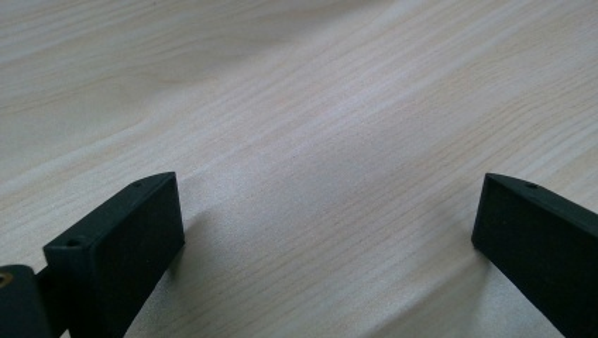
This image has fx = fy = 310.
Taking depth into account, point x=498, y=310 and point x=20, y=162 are 18.8 cm apart.
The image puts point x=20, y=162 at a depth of 12.5 cm.
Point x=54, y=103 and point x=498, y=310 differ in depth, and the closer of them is point x=498, y=310.
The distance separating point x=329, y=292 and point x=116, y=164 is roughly 9.8 cm.
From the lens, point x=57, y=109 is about 13.7 cm away.
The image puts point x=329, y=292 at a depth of 10.3 cm.
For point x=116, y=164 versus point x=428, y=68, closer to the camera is point x=116, y=164.
